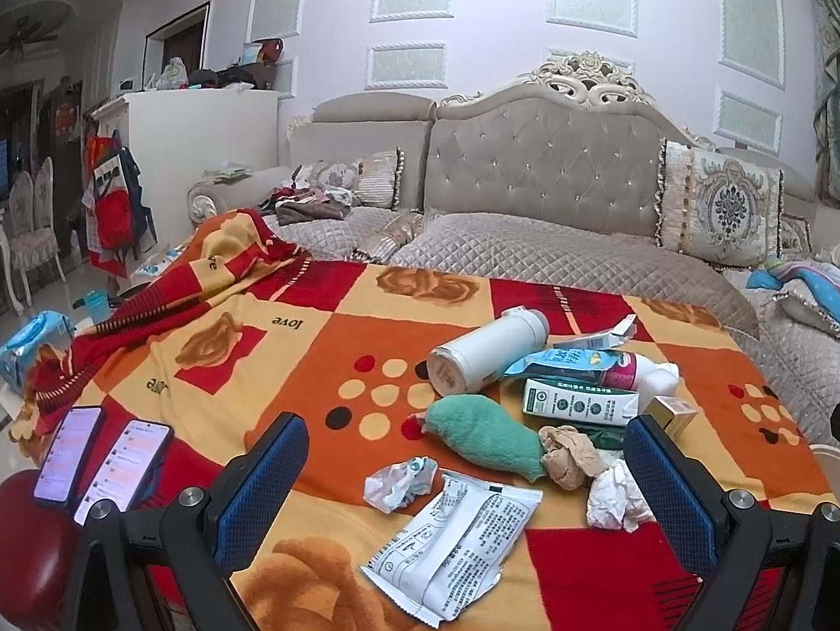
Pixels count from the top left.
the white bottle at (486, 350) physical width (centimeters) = 6
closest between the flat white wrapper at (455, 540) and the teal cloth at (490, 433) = flat white wrapper
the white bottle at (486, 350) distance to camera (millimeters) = 407
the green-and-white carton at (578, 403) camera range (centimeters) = 35
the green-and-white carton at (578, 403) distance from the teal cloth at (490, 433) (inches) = 4
